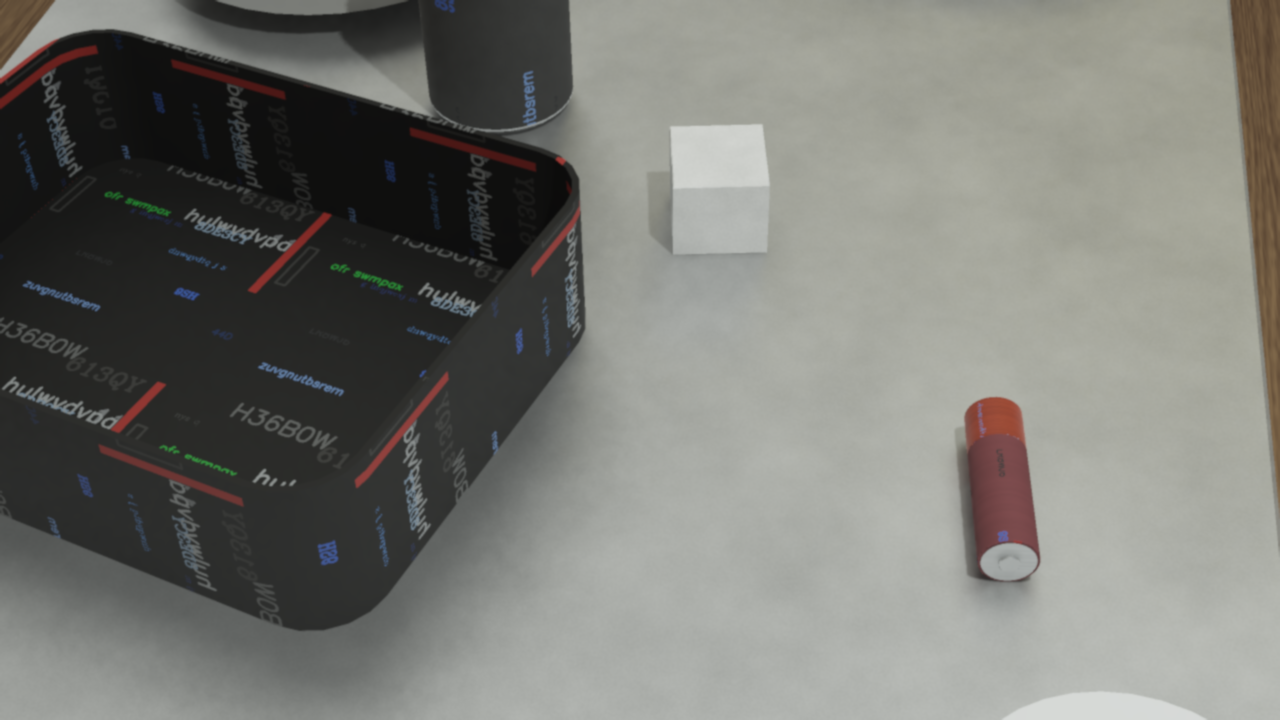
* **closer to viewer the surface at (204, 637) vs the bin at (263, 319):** the surface at (204, 637)
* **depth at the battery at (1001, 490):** 62.4 cm
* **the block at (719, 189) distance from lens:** 73.0 cm
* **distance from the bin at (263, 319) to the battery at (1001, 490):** 29.6 cm
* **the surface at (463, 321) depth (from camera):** 71.9 cm
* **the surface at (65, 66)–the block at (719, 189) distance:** 28.0 cm
